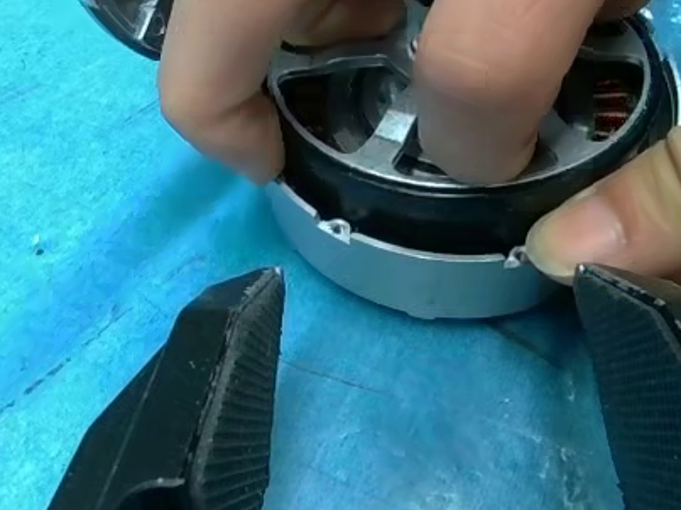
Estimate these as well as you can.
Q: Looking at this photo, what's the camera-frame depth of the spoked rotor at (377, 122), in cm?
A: 13.6 cm
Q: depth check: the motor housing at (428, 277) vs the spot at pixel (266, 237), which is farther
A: the spot at pixel (266, 237)
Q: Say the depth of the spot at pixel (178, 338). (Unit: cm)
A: 7.8 cm
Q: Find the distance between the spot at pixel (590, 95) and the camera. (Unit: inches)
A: 5.3 in
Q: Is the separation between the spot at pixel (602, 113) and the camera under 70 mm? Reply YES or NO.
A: NO
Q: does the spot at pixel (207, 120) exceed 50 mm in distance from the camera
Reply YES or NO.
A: YES
